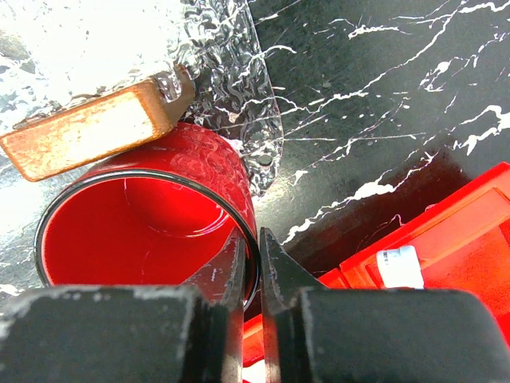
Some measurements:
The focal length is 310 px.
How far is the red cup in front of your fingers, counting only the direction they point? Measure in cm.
2
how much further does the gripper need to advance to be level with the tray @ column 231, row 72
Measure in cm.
8
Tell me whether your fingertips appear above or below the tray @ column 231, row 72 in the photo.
below
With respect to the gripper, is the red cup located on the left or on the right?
left
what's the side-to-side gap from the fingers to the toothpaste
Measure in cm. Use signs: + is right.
8
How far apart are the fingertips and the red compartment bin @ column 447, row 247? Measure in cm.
12
